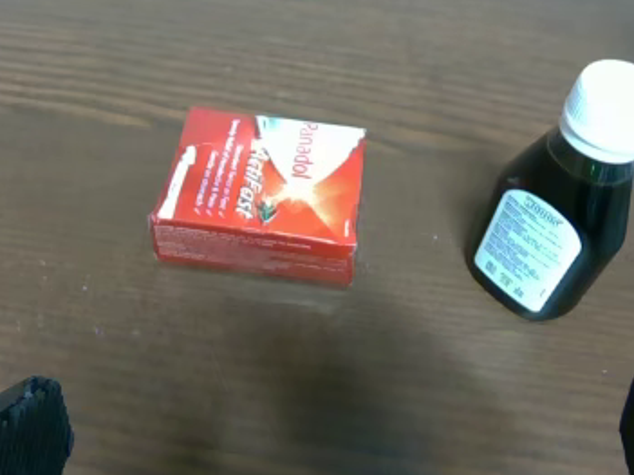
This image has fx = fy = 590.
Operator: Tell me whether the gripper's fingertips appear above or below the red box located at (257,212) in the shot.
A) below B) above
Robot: A
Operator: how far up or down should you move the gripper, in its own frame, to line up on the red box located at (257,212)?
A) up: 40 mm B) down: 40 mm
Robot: B
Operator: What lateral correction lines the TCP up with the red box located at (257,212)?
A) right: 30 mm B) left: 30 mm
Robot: B
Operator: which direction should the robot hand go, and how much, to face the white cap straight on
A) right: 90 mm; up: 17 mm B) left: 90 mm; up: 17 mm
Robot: A
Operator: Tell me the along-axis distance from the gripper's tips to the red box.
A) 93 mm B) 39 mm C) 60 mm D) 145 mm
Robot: D
